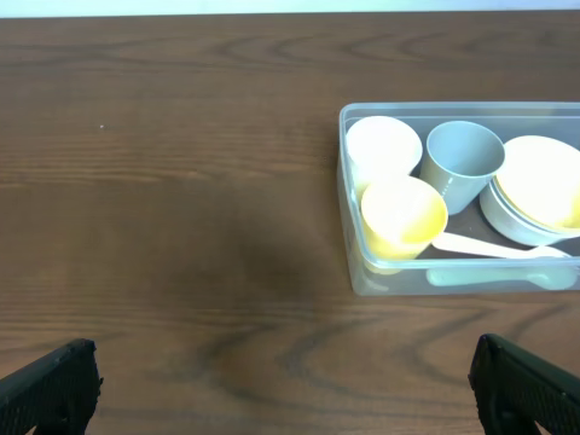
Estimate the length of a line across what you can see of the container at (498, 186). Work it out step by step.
True size ≈ 19.6 cm
Endpoints: (498, 103), (500, 291)
Size in pixels = √((500 - 498)² + (291 - 103)²) = 188 px
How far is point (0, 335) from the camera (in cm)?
36.8
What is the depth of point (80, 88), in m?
0.551
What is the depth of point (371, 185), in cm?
36.3
